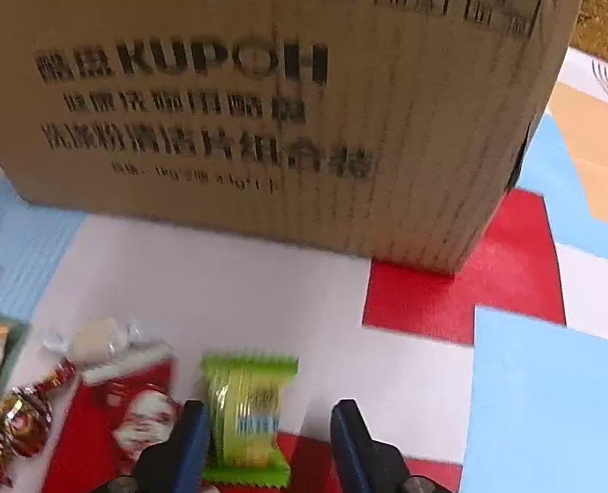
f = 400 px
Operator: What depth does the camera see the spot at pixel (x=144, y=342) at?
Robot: 0.141 meters
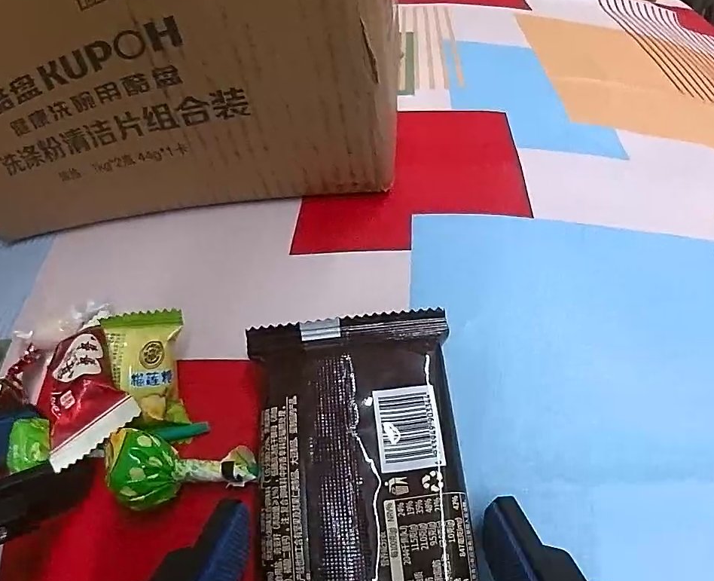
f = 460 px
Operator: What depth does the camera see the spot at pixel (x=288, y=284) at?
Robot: 0.173 meters
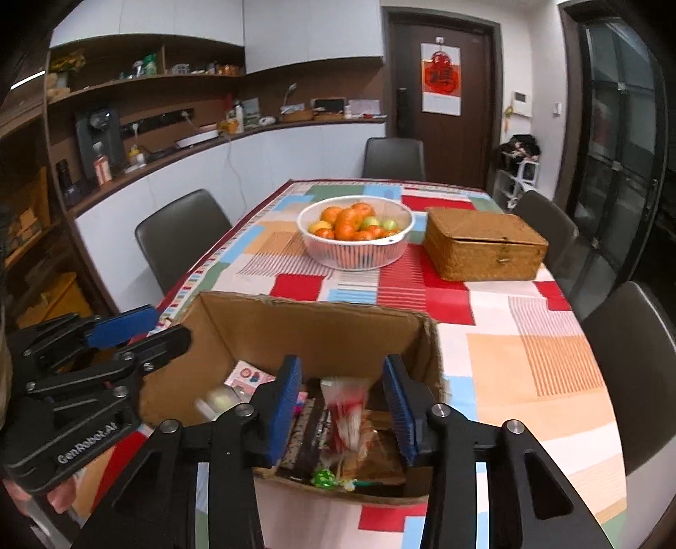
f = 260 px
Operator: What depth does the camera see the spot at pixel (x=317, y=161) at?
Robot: 1.800 meters
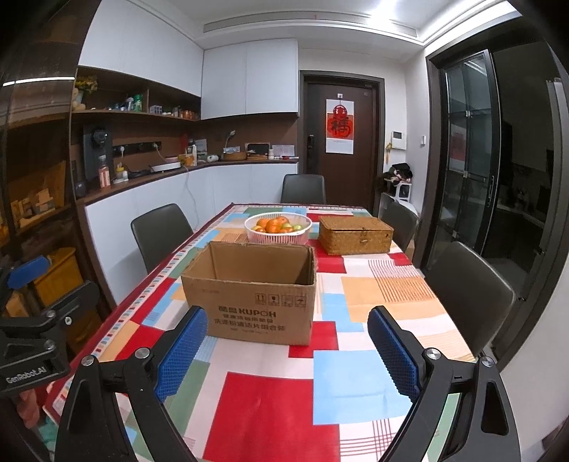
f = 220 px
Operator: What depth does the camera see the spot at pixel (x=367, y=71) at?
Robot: 1.810 meters
